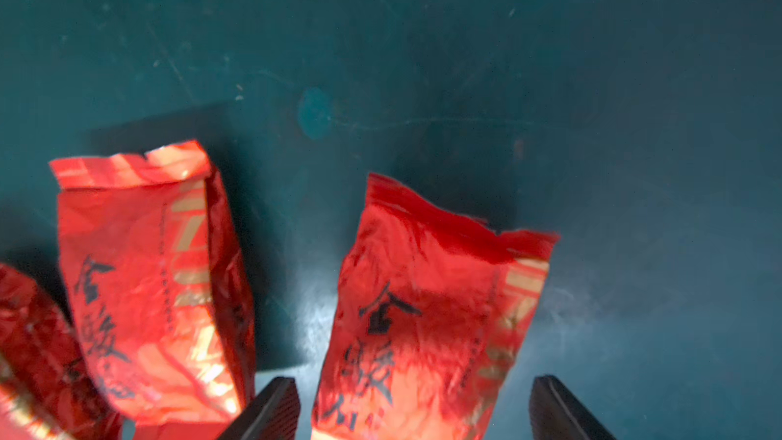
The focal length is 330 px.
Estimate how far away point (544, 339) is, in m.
0.116
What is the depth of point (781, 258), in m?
0.103
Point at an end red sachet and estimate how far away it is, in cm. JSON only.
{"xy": [429, 332], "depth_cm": 8.4}
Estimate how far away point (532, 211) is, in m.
0.107
